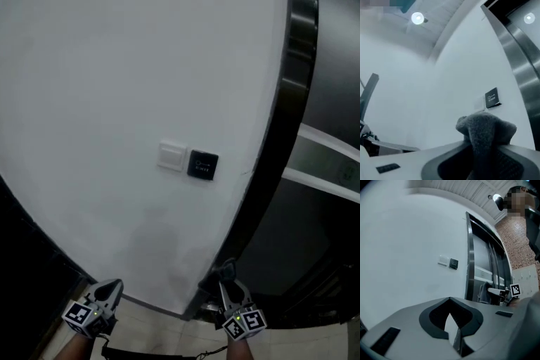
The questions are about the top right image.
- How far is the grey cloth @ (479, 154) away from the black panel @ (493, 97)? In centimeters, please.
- Close to 33.3 centimeters.
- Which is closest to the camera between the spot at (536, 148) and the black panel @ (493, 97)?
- It looks like the spot at (536, 148) is nearer.
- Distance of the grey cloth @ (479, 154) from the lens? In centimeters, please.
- Close to 7.7 centimeters.
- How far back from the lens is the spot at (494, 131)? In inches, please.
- That's 3.1 inches.
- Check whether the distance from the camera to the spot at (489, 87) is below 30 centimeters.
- no
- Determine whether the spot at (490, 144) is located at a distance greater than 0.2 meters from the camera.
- no
